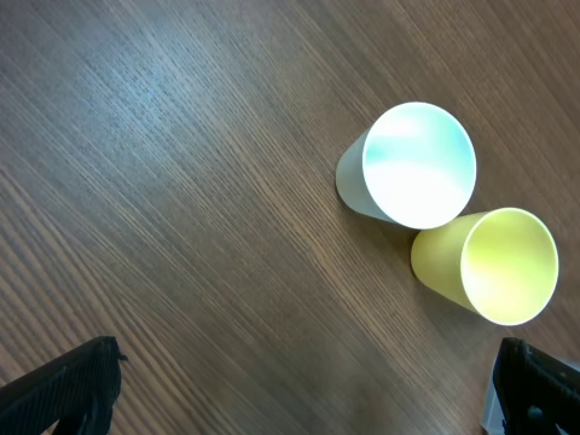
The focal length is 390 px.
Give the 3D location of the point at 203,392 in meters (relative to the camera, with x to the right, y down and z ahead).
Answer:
(-0.063, 0.127, 0.287)

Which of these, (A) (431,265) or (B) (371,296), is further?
(B) (371,296)

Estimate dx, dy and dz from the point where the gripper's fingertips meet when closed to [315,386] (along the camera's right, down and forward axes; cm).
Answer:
(1.6, 9.8, 20.9)

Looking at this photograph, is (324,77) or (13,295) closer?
(13,295)

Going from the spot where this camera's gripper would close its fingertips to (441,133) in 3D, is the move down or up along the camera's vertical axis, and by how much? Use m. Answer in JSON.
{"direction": "up", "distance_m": 0.088}

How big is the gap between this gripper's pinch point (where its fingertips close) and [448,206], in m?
0.179

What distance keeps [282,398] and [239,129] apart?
0.675 feet

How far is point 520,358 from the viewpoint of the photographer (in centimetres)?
8.2

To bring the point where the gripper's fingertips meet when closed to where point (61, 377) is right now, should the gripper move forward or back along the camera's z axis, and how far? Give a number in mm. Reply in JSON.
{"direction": "back", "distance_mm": 19}

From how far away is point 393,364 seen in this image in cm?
31.8

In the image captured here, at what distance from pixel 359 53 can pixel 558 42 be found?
0.676 feet

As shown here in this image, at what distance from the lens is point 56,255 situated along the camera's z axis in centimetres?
26.9

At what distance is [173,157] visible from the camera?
0.938 ft

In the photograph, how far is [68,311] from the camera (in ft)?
0.887

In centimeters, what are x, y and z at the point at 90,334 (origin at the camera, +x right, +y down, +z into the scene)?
(-13.6, 8.0, 27.3)

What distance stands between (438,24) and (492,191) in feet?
0.502

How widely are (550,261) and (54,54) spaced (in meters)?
0.363

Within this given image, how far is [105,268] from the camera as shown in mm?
275

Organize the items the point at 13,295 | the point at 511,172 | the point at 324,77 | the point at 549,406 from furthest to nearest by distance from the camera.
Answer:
the point at 511,172, the point at 324,77, the point at 13,295, the point at 549,406

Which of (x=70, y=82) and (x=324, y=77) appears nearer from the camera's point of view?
(x=70, y=82)

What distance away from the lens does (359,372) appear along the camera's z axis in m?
0.312

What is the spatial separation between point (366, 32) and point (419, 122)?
0.118m

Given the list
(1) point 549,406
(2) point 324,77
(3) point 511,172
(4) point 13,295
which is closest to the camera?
(1) point 549,406

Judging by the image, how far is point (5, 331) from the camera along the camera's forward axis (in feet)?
0.862

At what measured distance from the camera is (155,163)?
28.3 centimetres

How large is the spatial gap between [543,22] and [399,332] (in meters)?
0.318

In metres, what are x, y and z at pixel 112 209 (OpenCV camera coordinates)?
(-0.122, -0.005, 0.277)
